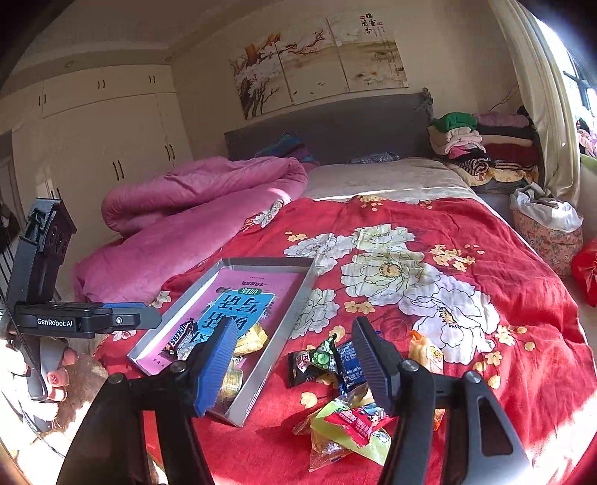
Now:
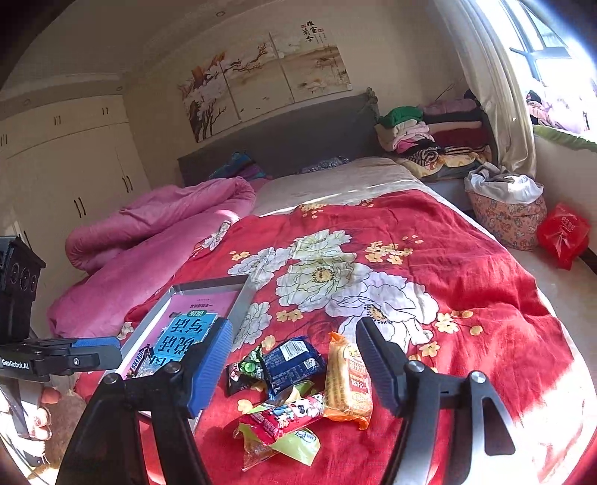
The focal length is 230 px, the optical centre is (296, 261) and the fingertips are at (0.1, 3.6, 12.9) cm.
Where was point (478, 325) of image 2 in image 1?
[531, 341]
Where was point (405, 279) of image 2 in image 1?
[473, 287]
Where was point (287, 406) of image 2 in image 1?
[374, 404]
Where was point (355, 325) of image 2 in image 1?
[428, 325]
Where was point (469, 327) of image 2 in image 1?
[524, 342]
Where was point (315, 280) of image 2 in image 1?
[383, 274]
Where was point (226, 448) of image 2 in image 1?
[285, 445]
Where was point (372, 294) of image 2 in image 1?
[443, 297]
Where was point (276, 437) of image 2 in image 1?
[369, 438]
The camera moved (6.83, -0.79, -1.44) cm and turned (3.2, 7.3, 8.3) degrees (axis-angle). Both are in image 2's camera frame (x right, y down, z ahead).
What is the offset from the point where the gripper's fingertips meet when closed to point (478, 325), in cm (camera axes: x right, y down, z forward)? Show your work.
Match in image 1: (531, 341)
Lens distortion: too large to triangulate
Estimated depth ~ 19.9 cm
Right of the camera ~ 21.5 cm
Down from the camera ~ 7.5 cm
From the fingertips = (right, down, depth) - fingertips = (21.5, 7.5, 19.9) - (0.1, 3.6, 12.9) = (21.4, 3.9, 7.0) cm
Is that point where the fingertips would close? no
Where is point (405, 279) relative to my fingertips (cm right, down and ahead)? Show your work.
Match in image 1: (473, 287)
Lens distortion: too large to triangulate
Estimated depth ~ 29.2 cm
Right of the camera ~ 15.2 cm
Down from the camera ~ 2.6 cm
From the fingertips = (right, down, depth) - fingertips = (15.2, 2.6, 29.2) - (0.1, 3.6, 12.9) = (15.1, -1.0, 16.3) cm
Is that point where the fingertips would close? no
